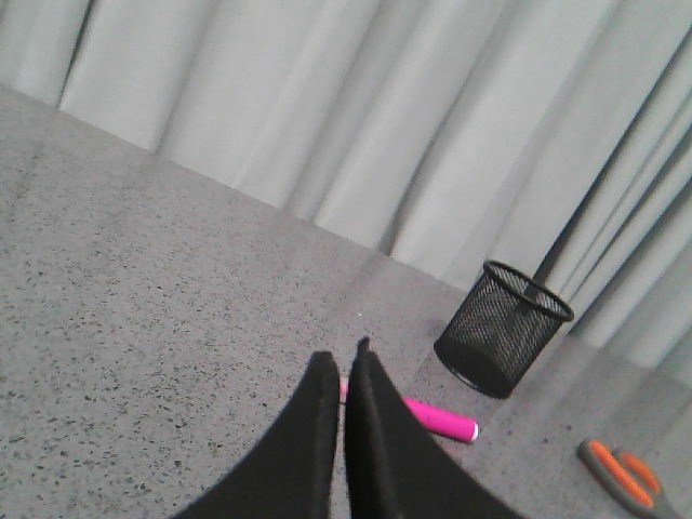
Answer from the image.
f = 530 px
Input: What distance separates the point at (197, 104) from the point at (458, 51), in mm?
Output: 300 millimetres
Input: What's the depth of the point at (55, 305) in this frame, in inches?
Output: 12.0 inches
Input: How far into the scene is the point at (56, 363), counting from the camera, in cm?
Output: 26.8 centimetres
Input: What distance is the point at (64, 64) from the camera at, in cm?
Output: 53.5 centimetres
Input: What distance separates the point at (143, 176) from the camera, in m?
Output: 0.522 metres
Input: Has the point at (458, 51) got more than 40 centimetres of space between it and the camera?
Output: Yes
